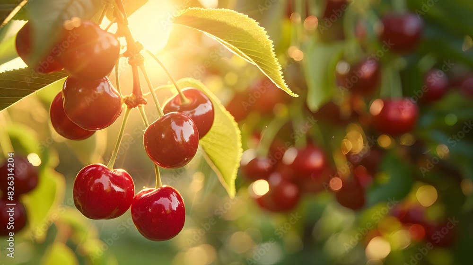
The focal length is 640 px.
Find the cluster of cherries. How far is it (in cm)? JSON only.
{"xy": [101, 111], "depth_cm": 23.6}
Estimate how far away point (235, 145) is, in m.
0.299
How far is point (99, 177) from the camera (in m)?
0.251
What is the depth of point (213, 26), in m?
0.245
